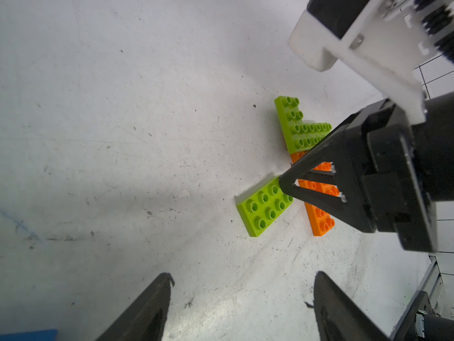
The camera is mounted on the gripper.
Relative to the camera, the green brick at (260,210) sits at a depth of 0.173 m.
Compared with the jaws, the green brick at (260,210) is off to the right.
